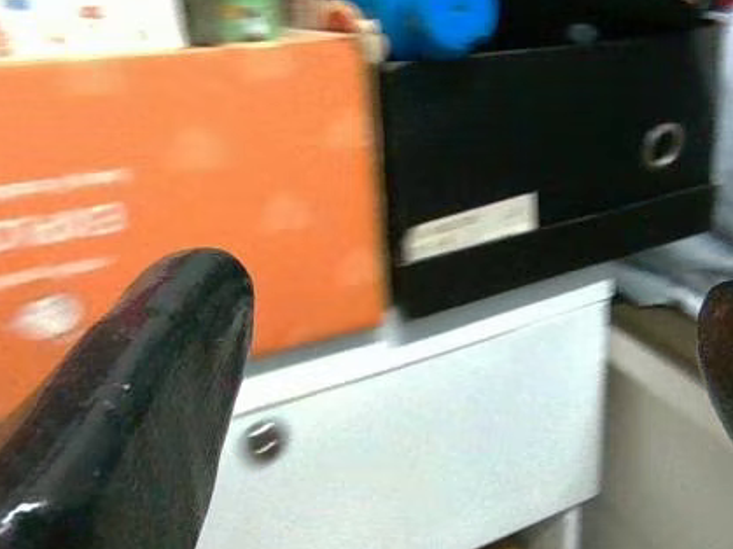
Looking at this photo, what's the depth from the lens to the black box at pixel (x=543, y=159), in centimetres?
around 34.5 centimetres
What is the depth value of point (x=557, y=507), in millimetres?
around 468 millimetres
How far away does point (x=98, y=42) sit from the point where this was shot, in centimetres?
around 28.7 centimetres
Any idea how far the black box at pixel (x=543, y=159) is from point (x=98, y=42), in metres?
around 0.204 metres
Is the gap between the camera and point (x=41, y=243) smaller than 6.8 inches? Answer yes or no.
no
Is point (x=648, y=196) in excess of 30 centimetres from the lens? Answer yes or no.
yes
